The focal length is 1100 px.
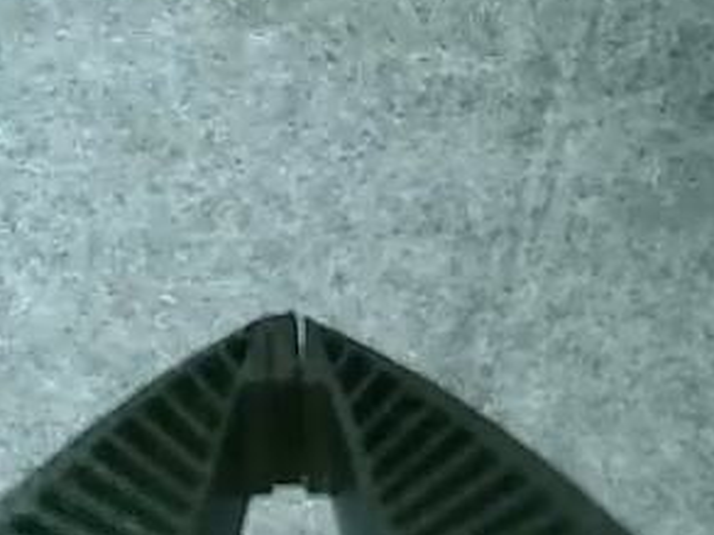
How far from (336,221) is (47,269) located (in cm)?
6.8

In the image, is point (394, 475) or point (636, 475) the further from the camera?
point (636, 475)

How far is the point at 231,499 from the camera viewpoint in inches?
4.54

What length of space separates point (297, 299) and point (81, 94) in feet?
0.22

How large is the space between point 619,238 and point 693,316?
2.1 centimetres

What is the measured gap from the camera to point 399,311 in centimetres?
23.4

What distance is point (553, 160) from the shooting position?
22.2 cm

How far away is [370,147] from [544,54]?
0.04 m

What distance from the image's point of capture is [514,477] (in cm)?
10.3

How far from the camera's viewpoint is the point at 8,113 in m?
0.25

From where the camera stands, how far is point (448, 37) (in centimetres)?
22.3

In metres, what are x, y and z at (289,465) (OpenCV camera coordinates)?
(-0.007, 0.022, 0.126)

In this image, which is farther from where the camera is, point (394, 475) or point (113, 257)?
point (113, 257)

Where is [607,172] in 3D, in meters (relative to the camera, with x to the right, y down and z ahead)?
(0.050, -0.019, 0.220)

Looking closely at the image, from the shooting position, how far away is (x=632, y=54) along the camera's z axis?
216 mm

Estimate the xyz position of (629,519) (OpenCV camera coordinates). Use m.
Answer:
(0.055, 0.050, 0.228)

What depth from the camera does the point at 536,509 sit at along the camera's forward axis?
0.10 meters

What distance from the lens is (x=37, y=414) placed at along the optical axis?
10.07 inches

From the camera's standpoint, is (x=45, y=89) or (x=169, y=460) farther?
(x=45, y=89)

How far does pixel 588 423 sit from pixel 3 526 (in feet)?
0.50

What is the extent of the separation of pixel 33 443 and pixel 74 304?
0.03m
